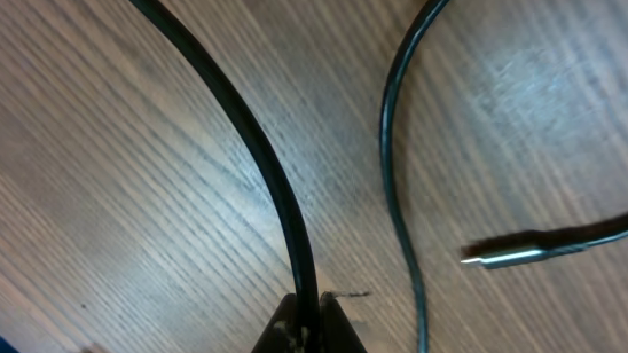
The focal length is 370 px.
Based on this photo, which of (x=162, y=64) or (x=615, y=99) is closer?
(x=615, y=99)

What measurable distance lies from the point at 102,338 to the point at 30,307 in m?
0.056

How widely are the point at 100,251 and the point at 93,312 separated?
5.6 centimetres

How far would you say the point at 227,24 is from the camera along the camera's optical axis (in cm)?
14.0

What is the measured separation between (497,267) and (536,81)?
7.5 cm

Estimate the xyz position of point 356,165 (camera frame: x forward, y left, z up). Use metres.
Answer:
(0.150, -0.017, 0.004)

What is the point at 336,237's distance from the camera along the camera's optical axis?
0.167m

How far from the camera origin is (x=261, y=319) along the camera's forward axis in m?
0.201

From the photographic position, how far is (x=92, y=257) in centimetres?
21.4

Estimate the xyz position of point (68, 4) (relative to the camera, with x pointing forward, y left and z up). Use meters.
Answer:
(0.152, 0.101, 0.071)

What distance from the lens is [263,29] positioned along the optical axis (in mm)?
137

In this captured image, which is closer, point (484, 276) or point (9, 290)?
point (484, 276)

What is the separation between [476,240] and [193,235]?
13.3cm

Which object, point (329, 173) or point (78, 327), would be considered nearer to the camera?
point (329, 173)

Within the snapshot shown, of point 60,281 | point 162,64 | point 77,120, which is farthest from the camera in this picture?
point 60,281

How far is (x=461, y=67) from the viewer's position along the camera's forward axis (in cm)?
12.6

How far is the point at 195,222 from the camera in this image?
184mm

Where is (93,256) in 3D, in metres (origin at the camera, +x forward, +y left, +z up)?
(0.214, 0.128, -0.046)

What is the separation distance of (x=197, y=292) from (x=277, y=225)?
0.233 feet

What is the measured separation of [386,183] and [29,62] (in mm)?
169

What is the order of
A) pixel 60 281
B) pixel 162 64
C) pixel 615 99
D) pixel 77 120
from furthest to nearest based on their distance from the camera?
pixel 60 281 > pixel 77 120 > pixel 162 64 > pixel 615 99

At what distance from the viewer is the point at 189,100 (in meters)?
0.157

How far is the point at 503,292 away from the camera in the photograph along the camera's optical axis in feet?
0.516
